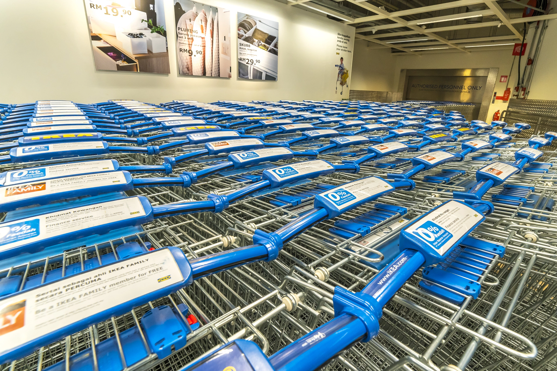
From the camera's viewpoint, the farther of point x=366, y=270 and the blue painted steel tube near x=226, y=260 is point x=366, y=270.
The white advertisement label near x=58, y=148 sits 73.9 centimeters from the camera.
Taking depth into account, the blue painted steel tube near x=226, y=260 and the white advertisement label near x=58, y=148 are 53.4 centimeters apart.
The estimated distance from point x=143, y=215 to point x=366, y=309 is 39.0 centimeters.
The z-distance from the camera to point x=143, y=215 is 55.0 centimeters.
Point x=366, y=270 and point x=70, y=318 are 46.2 centimeters apart.
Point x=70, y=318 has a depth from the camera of 43.6 centimeters.
